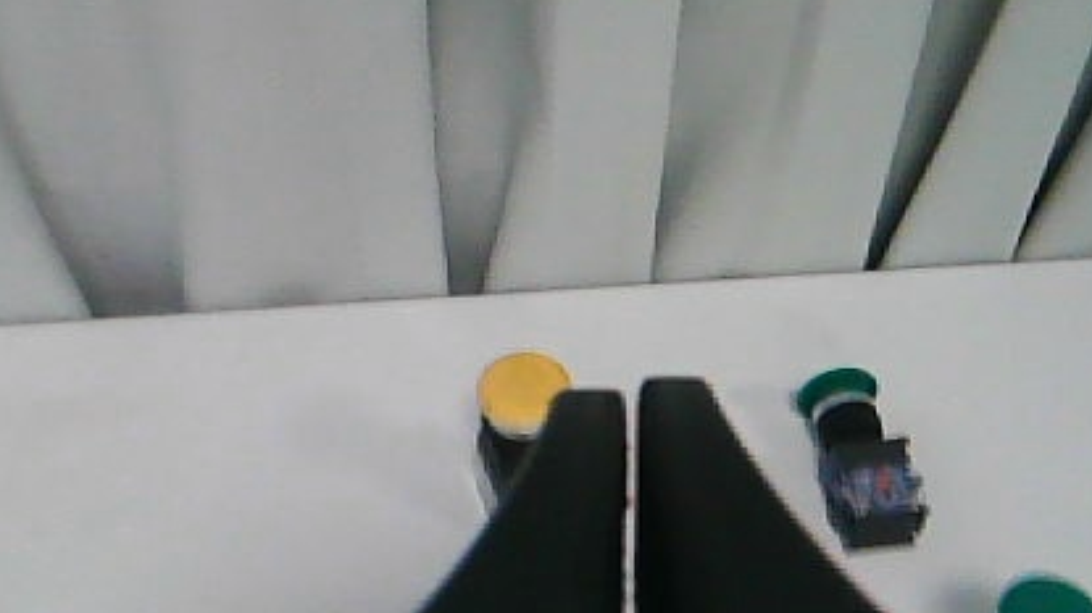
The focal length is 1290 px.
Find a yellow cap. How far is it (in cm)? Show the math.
Location: (519, 385)
Endpoints: (493, 428), (543, 354)
Size in the image = √((543 − 493)² + (428 − 354)²) = 89 px
Actual size ≈ 3.6 cm
Depth = focal length × actual size / size in the image = 1290 × 3.6 / 89 = 52.2 cm
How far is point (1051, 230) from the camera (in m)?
0.70
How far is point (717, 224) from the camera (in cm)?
65.7
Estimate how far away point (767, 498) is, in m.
0.09
